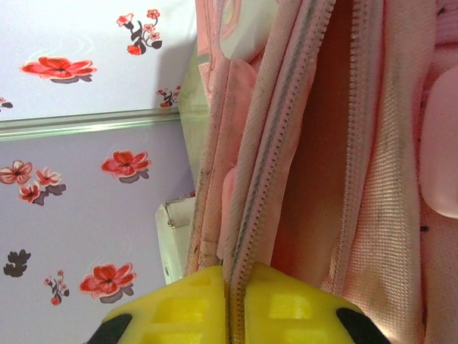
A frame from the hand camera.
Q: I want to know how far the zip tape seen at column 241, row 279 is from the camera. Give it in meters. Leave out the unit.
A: 0.077
